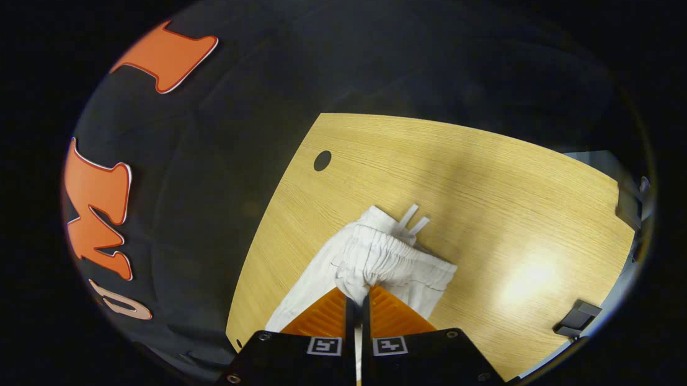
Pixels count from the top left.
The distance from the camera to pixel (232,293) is 21 in.
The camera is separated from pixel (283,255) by 16 in.
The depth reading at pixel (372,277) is 5 in.
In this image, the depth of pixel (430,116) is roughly 22 in.
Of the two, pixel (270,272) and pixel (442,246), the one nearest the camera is pixel (442,246).
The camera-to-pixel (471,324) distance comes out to 6 in.
